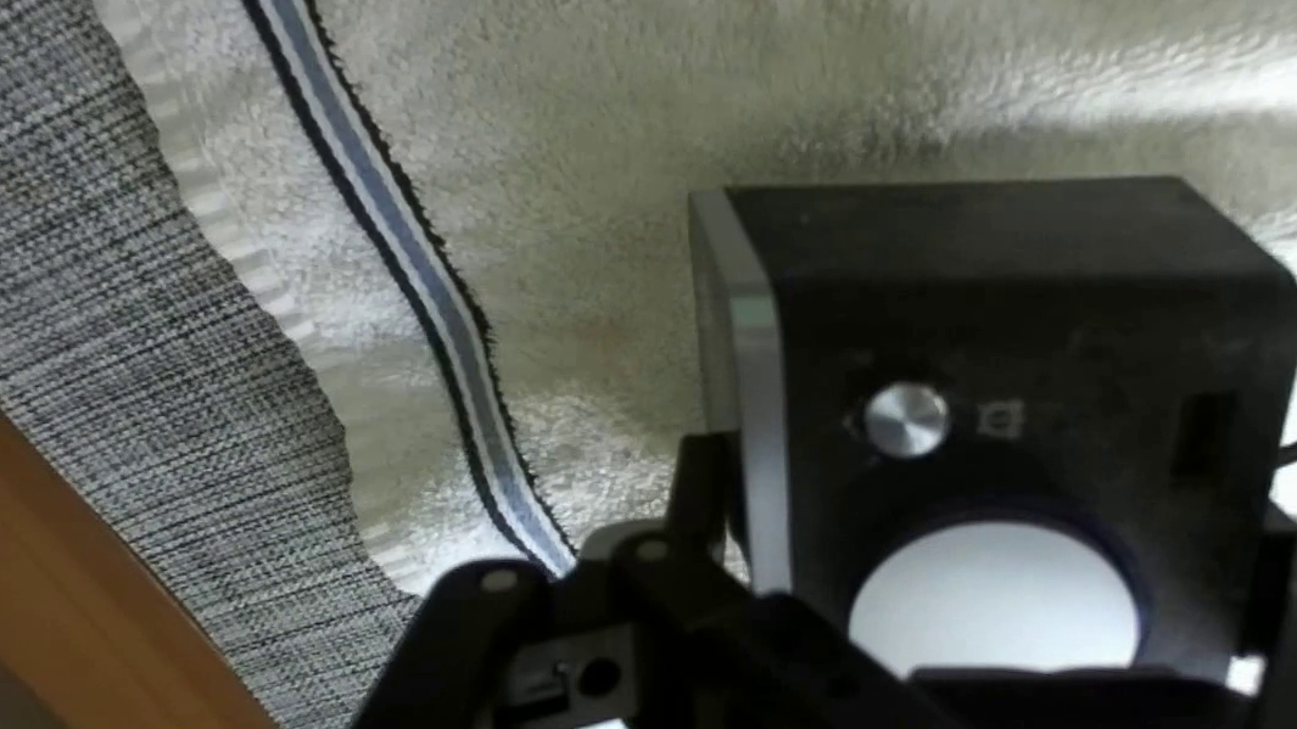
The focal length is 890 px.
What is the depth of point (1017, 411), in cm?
11.2
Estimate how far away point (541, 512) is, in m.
0.24
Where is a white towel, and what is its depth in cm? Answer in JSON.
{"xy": [583, 66], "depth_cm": 19.1}
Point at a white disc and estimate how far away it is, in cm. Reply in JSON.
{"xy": [995, 595], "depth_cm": 11.9}
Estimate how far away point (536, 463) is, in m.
0.23
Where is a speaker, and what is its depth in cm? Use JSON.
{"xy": [1000, 352], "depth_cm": 10.9}
